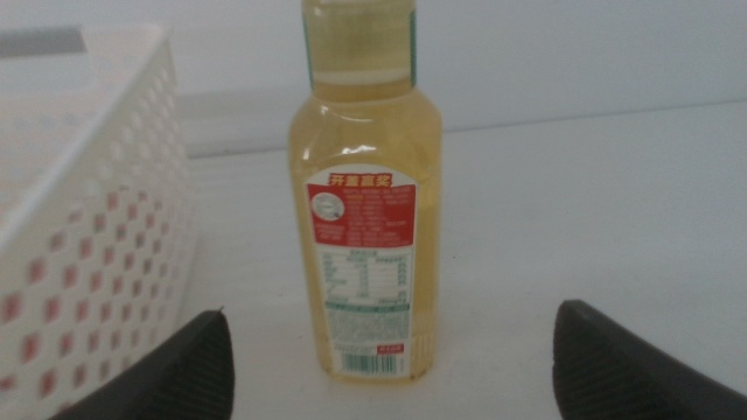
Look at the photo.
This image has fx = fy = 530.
<question>Which way would a fan aimed from the dustbin at pixel column 81, row 222 at the bottle at pixel column 368, row 222 push the air, right or left as seen by the camera? Answer in JSON.</question>
<answer>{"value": "right"}</answer>
<question>Pushing the dustbin at pixel column 81, row 222 leftward: does that bring it nearer the image centre? Answer in JSON.</question>
<answer>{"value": "no"}</answer>
